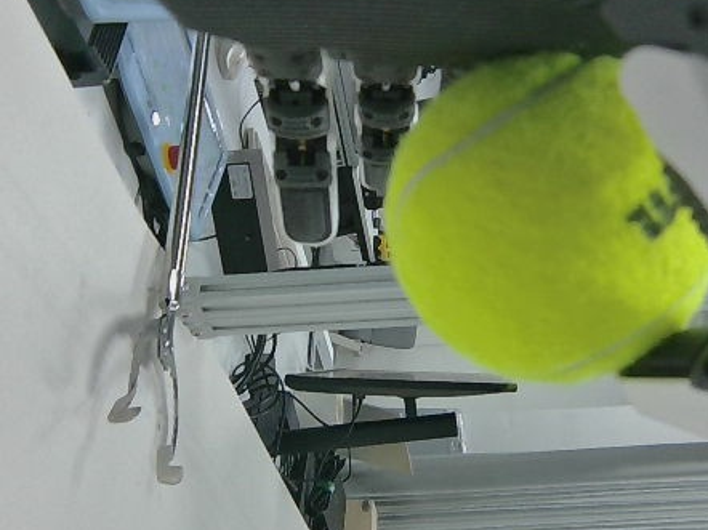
depth at the point at (473,181) - 11.7 cm
distance from camera to the point at (181,391) - 71.1 cm
sensor-to-point at (151,437) distance - 64.5 cm
the point at (547,48) depth estimate - 10.3 cm
closest to lens, the point at (663,212) or the point at (202,386) - the point at (663,212)
sensor-to-point at (261,365) distance - 106.2 cm
the point at (547,48) / the point at (261,365) distance - 98.7 cm
